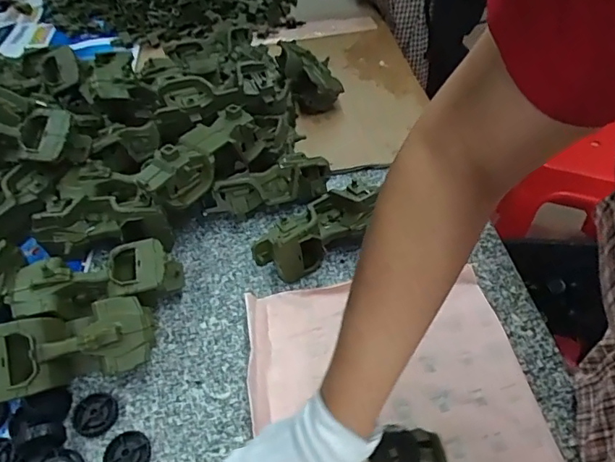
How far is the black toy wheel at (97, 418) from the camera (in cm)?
52.0
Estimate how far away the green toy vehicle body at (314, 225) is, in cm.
64.4
